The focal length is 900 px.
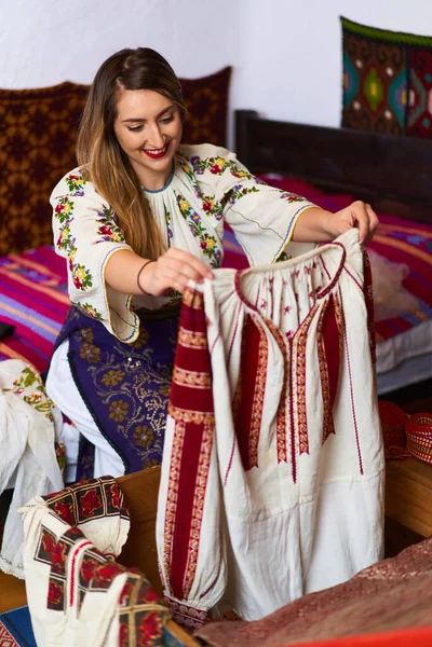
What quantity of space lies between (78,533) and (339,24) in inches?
107

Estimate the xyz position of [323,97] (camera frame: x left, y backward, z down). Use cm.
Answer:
(-44, -370, -93)

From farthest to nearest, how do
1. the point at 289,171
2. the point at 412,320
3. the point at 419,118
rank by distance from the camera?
the point at 289,171, the point at 419,118, the point at 412,320

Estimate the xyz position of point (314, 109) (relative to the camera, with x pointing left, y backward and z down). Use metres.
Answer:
(-0.41, -3.75, -0.89)

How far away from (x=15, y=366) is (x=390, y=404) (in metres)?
0.96

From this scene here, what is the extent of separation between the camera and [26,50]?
331 centimetres

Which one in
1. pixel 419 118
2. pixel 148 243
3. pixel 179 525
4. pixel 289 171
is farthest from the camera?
pixel 289 171

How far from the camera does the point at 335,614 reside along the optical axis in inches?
48.8

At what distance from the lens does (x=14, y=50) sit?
10.8 feet

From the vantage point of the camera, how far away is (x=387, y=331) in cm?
266

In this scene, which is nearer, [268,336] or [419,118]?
[268,336]

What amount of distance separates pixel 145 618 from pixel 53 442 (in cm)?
90

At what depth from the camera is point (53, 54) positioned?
3377mm

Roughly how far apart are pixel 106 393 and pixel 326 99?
2.19 metres

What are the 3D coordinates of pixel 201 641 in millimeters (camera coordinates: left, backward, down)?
(21, -1281, 451)

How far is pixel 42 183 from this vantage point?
11.2 ft

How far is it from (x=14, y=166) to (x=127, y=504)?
81.1 inches

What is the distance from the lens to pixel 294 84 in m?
3.81

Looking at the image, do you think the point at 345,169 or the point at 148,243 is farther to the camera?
the point at 345,169

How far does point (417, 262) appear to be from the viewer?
2.91m

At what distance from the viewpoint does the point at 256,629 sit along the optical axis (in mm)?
1220

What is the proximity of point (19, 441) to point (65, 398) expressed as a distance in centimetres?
14

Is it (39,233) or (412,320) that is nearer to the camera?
(412,320)
